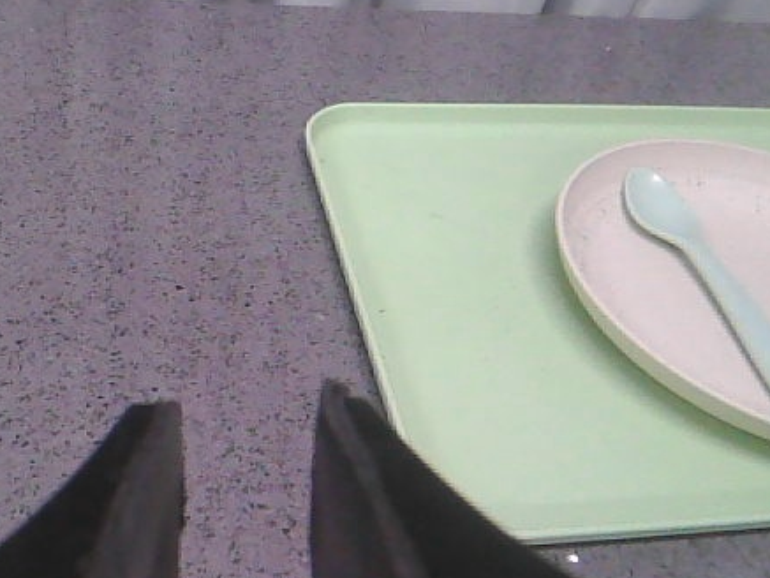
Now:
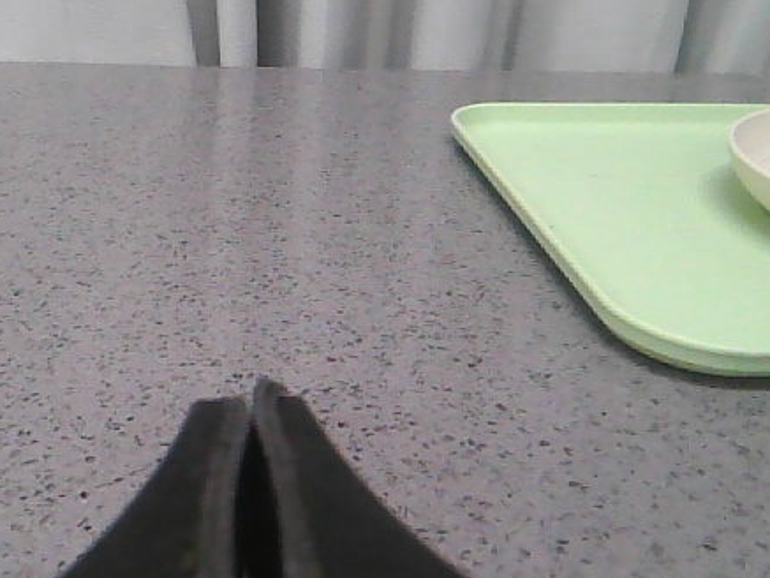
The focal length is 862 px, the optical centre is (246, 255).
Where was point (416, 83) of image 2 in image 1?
[281, 26]
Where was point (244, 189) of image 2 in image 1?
[88, 243]
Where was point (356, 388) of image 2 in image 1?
hidden
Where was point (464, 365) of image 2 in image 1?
[280, 535]
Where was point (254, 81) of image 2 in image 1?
[108, 29]
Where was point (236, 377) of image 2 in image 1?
hidden
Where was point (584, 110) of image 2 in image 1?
[439, 110]
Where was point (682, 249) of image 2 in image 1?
[498, 342]
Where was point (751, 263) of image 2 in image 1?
[554, 364]
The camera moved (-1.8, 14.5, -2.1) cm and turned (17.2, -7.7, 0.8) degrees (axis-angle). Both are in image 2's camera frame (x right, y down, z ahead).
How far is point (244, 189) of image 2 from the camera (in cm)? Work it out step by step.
Match in image 1: (88, 243)
Lens distortion: small
Without the rotation = (88, 243) rotated by (-17.2, 7.7, -0.8) degrees = (204, 509)
Disparity in y = 509 - 189 = 320 px
Pixels from centre = 509 - 255 = 254 px
Depth = (focal length · move down - pixels from centre · move ahead) / disparity = (862 · 14.5 - 254 · (-2.1)) / 320 = (12499 - (-533.4)) / 320 = 13032.4 / 320 = 40.7 cm
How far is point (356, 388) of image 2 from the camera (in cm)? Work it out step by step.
Match in image 1: hidden, so can't triangulate
Depth ≈ 26.2 cm
